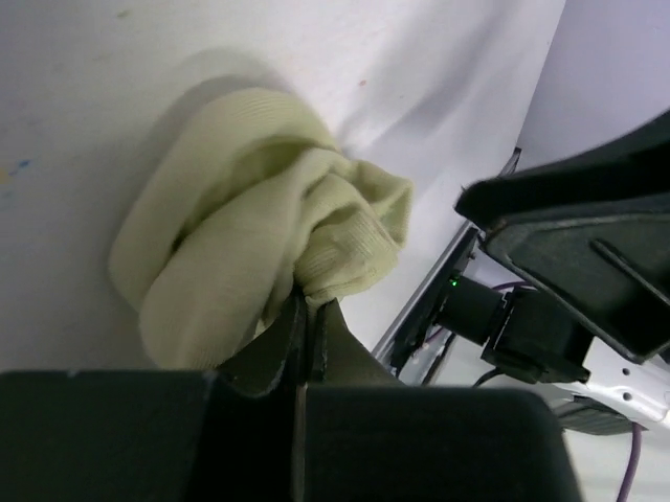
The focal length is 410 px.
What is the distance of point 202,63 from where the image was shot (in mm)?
89

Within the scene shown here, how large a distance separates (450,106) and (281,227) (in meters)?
0.184

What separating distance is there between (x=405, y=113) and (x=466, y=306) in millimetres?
285

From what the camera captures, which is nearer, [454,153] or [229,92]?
[229,92]

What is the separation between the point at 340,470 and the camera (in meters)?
0.029

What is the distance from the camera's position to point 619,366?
372mm

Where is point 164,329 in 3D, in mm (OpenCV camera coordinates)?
(-39, 17, 93)

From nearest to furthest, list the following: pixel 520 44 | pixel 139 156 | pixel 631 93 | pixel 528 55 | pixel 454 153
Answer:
pixel 139 156 → pixel 454 153 → pixel 520 44 → pixel 528 55 → pixel 631 93

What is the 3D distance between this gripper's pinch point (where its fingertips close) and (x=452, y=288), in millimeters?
322

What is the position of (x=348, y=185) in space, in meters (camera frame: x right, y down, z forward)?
(0.004, -0.021, 0.126)

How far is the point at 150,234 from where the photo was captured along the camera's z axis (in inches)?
3.62

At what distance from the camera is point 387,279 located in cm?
29.1

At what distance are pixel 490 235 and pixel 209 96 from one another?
9.5cm

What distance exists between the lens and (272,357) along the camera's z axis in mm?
87

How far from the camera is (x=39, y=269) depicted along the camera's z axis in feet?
0.256

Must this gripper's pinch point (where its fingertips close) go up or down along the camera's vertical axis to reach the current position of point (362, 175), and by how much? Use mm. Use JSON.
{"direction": "up", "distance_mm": 45}

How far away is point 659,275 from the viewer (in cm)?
14.6

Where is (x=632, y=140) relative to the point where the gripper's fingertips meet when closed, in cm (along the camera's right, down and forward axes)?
(12.6, -6.3, 1.3)

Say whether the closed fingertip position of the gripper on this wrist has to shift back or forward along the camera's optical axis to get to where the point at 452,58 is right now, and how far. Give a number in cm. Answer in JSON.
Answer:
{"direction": "forward", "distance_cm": 6.7}

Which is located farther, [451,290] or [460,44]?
[451,290]

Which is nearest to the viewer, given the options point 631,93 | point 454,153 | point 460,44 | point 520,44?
point 460,44

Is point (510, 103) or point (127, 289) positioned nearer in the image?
point (127, 289)

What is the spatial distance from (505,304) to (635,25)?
349 millimetres

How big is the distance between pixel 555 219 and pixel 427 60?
0.340 feet

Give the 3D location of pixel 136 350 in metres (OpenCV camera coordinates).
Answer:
(-0.053, 0.026, 0.109)

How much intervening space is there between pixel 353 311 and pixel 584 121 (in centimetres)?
47.5

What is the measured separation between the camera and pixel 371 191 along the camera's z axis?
0.142m
